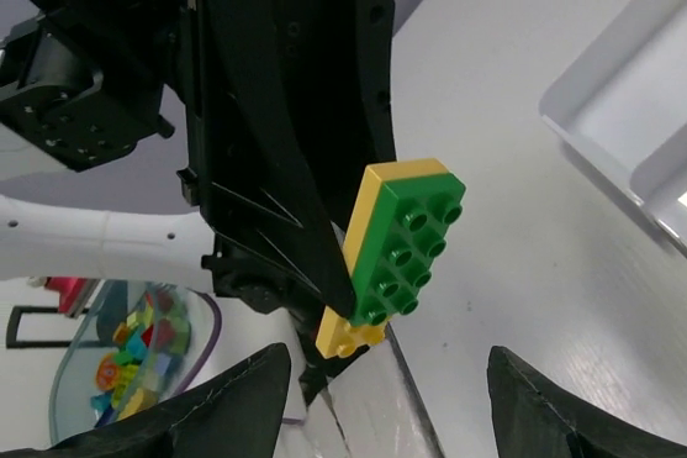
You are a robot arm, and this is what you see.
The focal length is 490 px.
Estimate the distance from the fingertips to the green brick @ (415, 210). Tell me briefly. Roughly 48 millimeters.
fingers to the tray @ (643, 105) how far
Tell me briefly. Looks like 324 millimeters.
